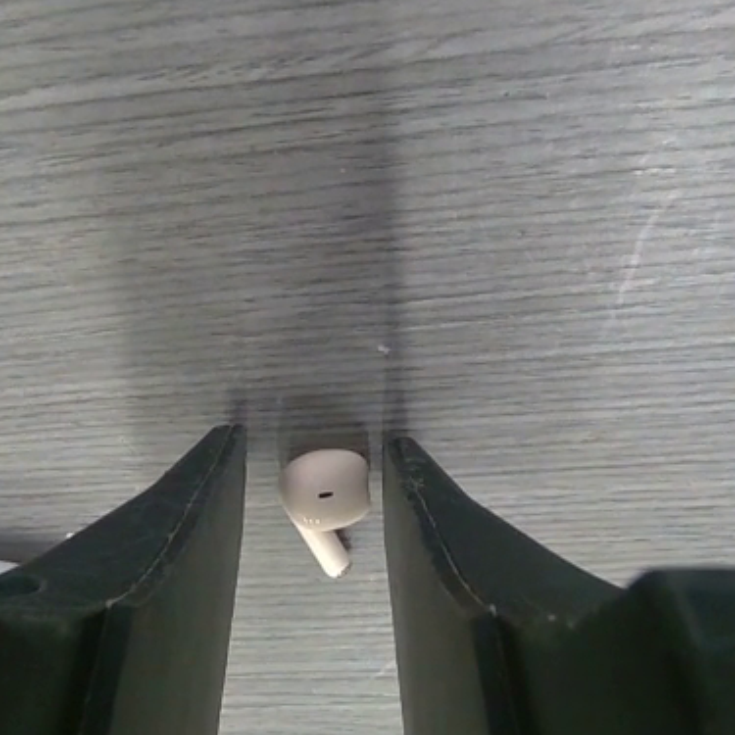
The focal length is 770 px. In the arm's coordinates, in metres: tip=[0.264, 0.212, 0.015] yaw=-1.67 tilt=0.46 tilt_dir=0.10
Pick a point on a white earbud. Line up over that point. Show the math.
White earbud: at (324, 489)
Going straight down, the gripper lands at: (309, 458)
Gap right in the picture ≈ 0.004 m
Gap up in the picture ≈ -0.002 m
Picture right, in the arm's axes = (cos(yaw), sin(yaw)) = (cos(-1.67), sin(-1.67)) = (-0.099, -0.995)
Picture up, in the arm's axes = (-sin(yaw), cos(yaw)) = (0.995, -0.099)
Move = gap right * picture right + gap up * picture up = 0.004 * (-0.099, -0.995) + (-0.002) * (0.995, -0.099) = (-0.002, -0.004) m
Target = tip + move = (0.264, 0.212) + (-0.002, -0.004) = (0.262, 0.208) m
Length of the move = sqrt((-0.002)^2 + (-0.004)^2) = 0.004 m
Lined up already (within 0.02 m)? 0.004 < 0.02, so yes
